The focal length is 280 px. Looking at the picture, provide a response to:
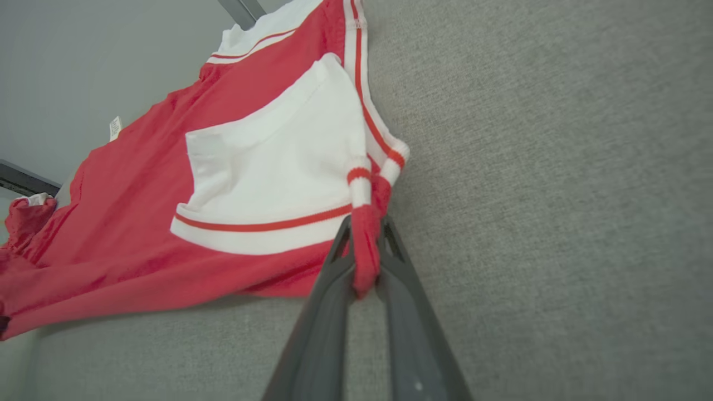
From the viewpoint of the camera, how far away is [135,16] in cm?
61.5

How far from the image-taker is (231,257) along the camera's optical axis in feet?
0.510

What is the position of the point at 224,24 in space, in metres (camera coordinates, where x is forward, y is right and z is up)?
(0.656, -0.322, 0.427)

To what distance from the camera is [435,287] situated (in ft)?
0.367

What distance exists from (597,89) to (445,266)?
3.85 inches

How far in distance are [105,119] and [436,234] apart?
109.7 centimetres

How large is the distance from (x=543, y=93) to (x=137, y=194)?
1.044 feet

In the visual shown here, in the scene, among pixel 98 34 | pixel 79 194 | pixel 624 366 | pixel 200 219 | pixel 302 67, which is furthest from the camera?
pixel 98 34

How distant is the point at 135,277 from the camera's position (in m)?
0.193

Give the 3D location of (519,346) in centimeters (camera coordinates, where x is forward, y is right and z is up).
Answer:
(9.4, 5.7, -5.2)

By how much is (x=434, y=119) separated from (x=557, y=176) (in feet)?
0.200

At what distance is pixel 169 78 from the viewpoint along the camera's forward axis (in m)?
0.746

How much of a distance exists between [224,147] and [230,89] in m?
0.075

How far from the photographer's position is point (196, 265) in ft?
0.540

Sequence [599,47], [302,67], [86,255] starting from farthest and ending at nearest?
[86,255], [302,67], [599,47]

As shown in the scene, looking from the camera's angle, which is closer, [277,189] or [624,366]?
[624,366]

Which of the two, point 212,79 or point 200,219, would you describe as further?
point 212,79

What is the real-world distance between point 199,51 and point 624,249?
88.4cm

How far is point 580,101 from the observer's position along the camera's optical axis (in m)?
0.113

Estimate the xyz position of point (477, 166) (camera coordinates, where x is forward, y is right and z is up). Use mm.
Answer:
(122, 54, 15)

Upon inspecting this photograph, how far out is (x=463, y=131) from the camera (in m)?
0.130

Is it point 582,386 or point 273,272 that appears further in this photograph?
point 273,272

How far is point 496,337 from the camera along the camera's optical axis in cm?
9.8
